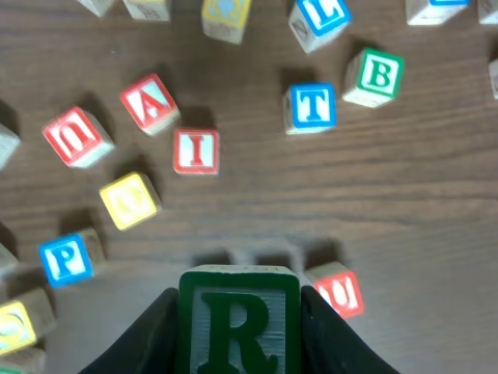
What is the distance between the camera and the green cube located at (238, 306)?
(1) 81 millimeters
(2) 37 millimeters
(1) 81 millimeters
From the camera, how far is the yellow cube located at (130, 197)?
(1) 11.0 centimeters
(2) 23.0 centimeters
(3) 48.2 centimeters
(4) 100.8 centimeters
(2) 23.0 centimeters
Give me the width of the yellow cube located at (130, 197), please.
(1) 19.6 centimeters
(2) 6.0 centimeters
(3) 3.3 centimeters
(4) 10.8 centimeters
(3) 3.3 centimeters
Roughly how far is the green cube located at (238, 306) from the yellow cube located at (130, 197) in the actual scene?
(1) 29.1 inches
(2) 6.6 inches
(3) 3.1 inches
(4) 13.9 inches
(2) 6.6 inches
